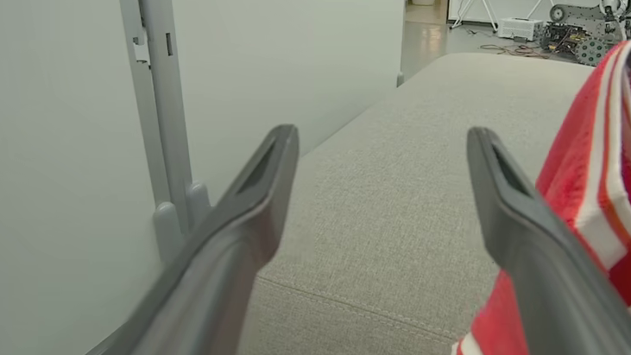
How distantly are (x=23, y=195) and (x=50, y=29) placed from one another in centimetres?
19.4

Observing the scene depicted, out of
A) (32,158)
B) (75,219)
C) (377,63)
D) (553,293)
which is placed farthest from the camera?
(377,63)

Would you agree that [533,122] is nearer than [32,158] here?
No

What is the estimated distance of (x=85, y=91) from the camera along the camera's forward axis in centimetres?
55.5

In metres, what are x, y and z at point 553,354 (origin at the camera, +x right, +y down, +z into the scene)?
(0.037, 0.027, 0.064)

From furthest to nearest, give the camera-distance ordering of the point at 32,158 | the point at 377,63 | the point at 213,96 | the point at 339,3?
the point at 377,63, the point at 339,3, the point at 213,96, the point at 32,158

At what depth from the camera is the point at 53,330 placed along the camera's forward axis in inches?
23.85

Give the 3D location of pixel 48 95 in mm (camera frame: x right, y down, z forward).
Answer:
(-312, -97, 519)

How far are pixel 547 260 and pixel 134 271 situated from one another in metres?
0.712

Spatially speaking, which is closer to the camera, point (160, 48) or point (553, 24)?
point (160, 48)

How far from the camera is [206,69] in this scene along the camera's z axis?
0.713m

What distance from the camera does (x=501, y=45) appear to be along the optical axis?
130.46 inches

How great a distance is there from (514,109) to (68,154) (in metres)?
0.658

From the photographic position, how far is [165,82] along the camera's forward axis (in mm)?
657

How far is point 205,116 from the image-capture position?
0.741 metres

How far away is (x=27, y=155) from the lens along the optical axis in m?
0.519

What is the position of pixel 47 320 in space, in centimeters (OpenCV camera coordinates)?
(-33.7, 17.9, 59.4)

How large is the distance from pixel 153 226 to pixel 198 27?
0.322 m

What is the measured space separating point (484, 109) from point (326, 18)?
47.9 centimetres

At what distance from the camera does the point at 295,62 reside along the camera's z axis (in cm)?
91.7

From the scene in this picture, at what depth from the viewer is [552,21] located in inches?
117.26

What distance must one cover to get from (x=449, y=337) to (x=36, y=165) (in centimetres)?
49.1
